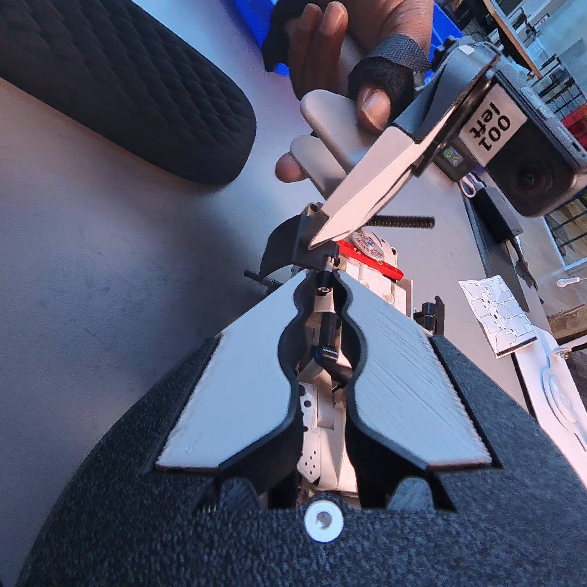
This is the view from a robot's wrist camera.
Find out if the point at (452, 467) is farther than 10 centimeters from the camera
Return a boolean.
False
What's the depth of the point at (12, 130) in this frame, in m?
Roughly 0.204 meters
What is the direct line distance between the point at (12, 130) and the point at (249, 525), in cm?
Roughly 24.3 centimeters
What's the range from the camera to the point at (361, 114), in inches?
Roughly 6.1 inches
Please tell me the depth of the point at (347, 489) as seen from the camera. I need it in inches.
Roughly 5.2 inches
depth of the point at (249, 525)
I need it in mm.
Roughly 51 millimeters
